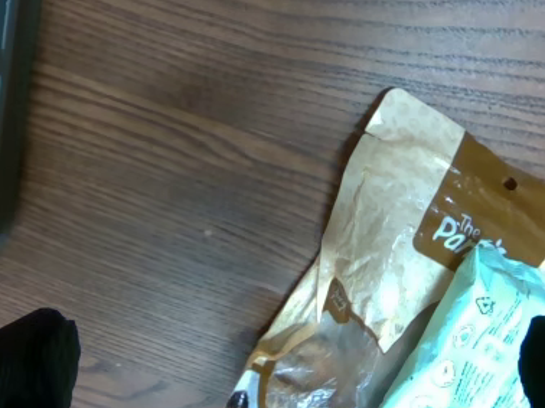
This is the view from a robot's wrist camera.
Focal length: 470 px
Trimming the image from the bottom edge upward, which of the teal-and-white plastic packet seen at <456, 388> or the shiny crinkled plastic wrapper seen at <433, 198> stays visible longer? the shiny crinkled plastic wrapper
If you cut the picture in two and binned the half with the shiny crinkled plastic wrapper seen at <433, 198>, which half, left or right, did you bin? right
